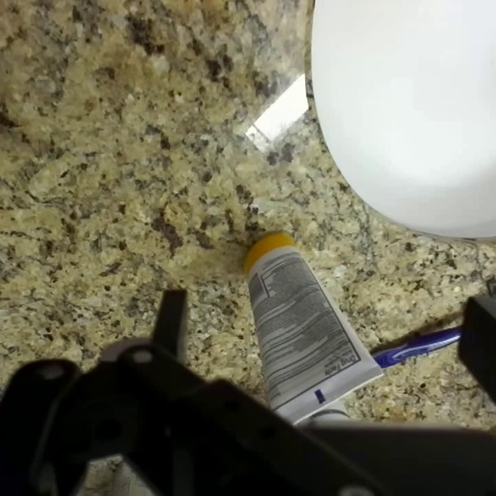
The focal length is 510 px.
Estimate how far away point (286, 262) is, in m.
0.332
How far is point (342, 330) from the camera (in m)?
0.262
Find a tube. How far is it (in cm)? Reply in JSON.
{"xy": [302, 324], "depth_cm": 28.1}
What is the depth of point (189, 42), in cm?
31.6
